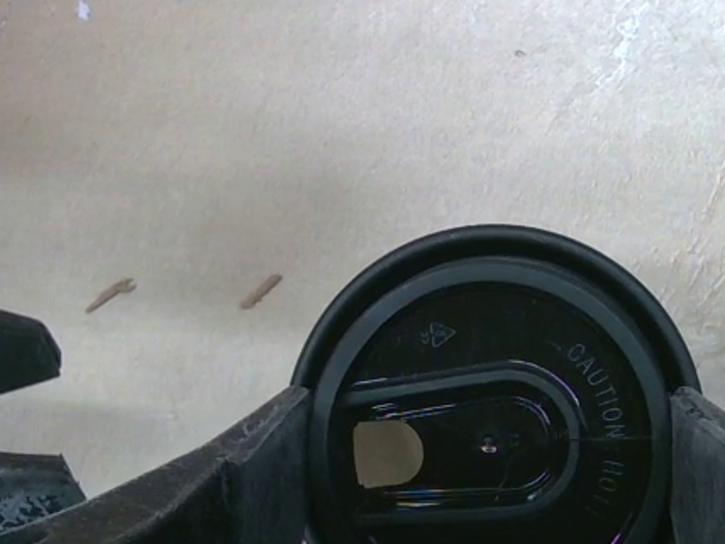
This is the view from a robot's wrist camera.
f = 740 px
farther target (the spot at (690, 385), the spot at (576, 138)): spot at (576, 138)
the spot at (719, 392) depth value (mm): 225
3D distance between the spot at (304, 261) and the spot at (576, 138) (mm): 102
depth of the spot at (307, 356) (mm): 155
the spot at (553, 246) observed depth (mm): 147
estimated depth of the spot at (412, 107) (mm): 253
